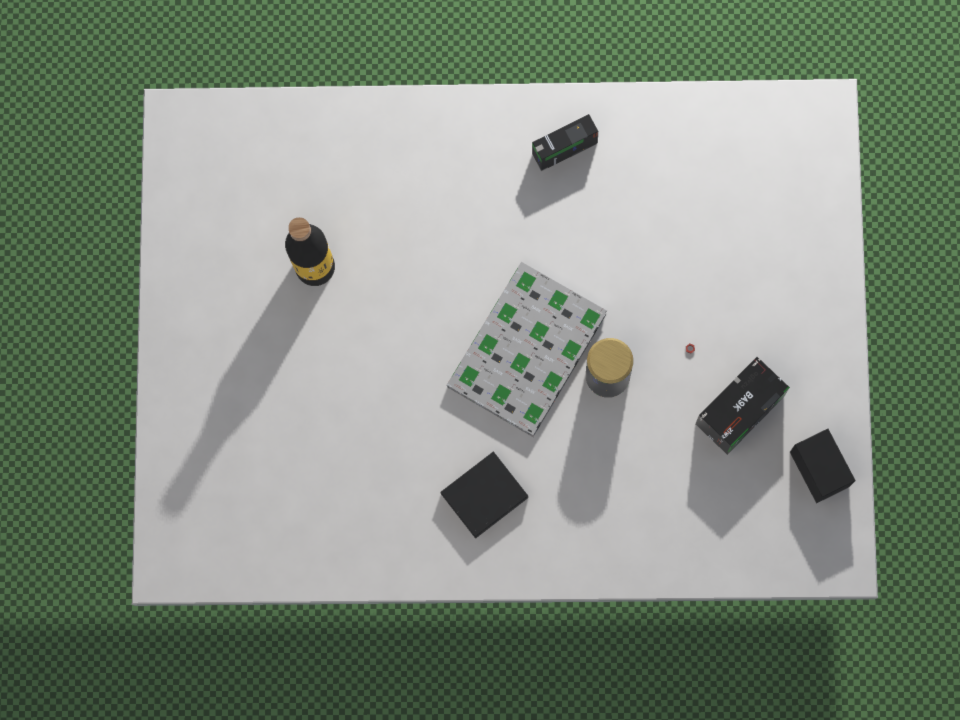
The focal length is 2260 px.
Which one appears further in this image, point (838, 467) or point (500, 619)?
point (500, 619)

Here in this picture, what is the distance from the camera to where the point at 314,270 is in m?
3.268

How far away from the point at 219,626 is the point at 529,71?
46.93 inches

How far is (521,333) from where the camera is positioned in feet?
10.884

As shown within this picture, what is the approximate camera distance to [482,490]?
327.0 centimetres

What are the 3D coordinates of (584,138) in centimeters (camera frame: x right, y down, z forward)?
(15.4, -32.7, 332.9)

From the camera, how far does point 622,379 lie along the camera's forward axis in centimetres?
320.1

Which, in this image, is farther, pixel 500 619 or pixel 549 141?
pixel 500 619

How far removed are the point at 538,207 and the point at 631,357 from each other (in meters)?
0.310

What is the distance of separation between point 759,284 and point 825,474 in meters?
0.314

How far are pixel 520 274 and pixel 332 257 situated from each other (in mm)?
278

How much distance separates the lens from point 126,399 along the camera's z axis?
418.1 cm

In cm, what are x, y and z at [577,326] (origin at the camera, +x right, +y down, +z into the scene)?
(14.3, -4.9, 331.7)

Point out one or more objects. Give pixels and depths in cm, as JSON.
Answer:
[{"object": "box", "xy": [484, 494], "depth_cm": 326.9}]

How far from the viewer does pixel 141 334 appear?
3354 millimetres

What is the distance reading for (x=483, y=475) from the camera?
3.274 m

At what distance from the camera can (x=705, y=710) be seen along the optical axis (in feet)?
13.267

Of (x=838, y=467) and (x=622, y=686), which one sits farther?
(x=622, y=686)
